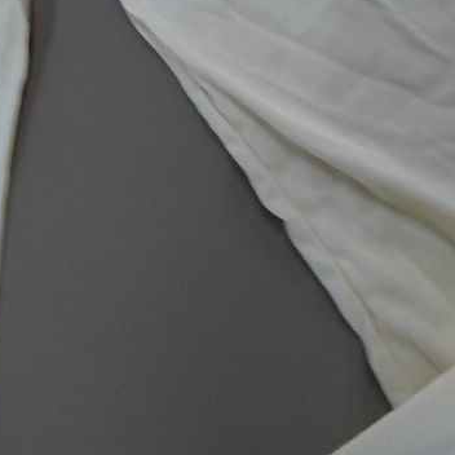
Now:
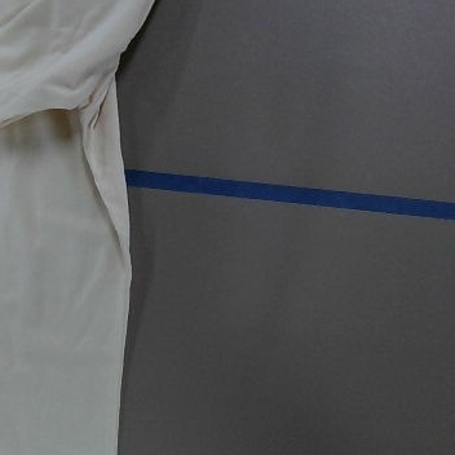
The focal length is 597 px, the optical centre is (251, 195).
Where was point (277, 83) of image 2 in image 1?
out of view
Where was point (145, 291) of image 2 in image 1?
[39, 95]
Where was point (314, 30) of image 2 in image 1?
out of view
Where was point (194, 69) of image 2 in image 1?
out of view
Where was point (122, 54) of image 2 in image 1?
out of view
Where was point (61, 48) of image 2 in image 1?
out of view
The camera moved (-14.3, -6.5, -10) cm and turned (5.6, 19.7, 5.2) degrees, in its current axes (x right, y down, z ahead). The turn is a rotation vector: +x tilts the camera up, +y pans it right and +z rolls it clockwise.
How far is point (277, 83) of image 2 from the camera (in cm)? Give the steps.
Match in image 1: out of view, so can't triangulate
Depth by eye ≈ 35.6 cm
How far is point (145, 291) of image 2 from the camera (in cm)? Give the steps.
Match in image 1: (39, 95)
Lens distortion: small
With the camera's turn undone = (39, 95) rotated by (-5.6, -19.7, -5.2) degrees = (-240, 174)
Shift in x = -240 − 145 = -385 px
Pixels from centre = -240 − 251 = -491 px
Depth = (focal length × move right − pixels from centre × move ahead) ÷ shift = (597 × (-14.3) − (-491) × (-10)) ÷ (-385) = (-8537.1 − 4910) ÷ (-385) = -13447.1 ÷ (-385) = 34.9 cm
